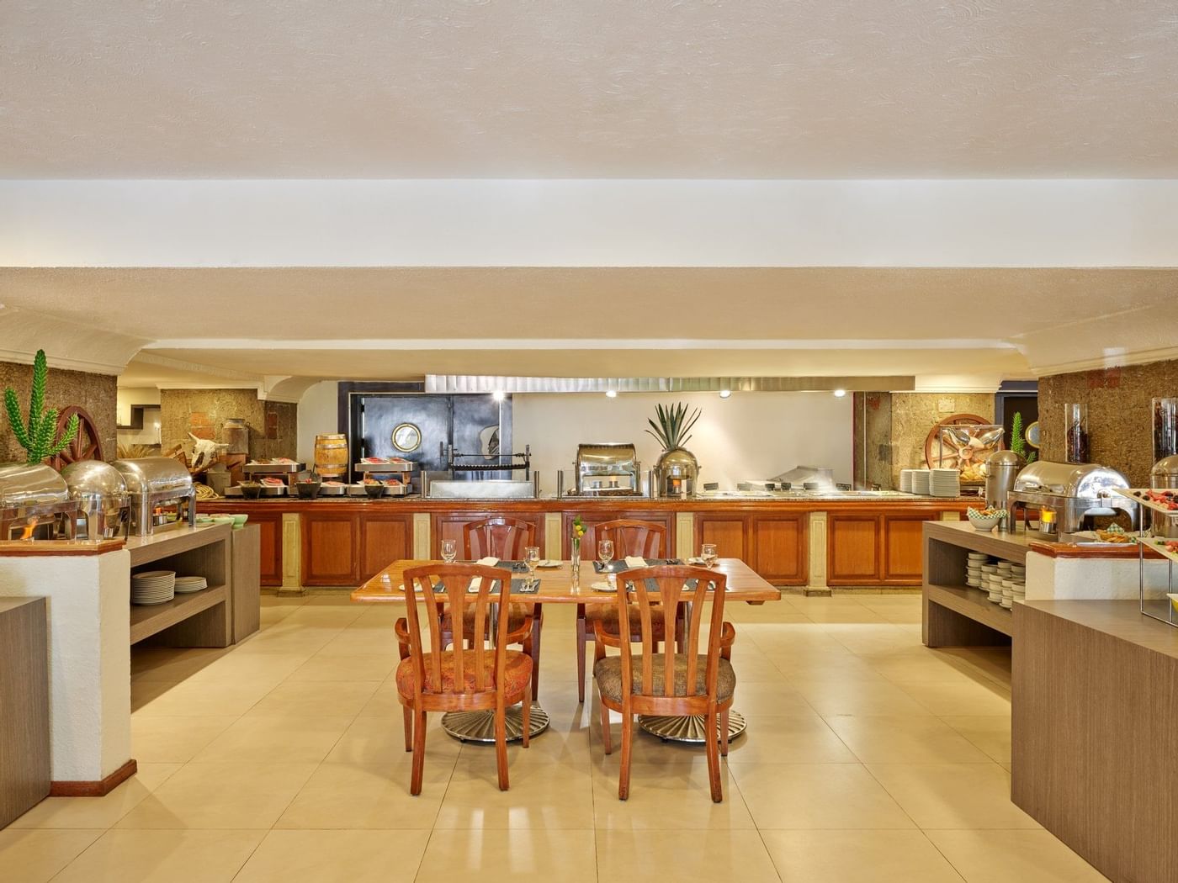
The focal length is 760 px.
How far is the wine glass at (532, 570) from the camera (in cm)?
466.4
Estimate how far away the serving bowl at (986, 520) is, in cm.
541.8
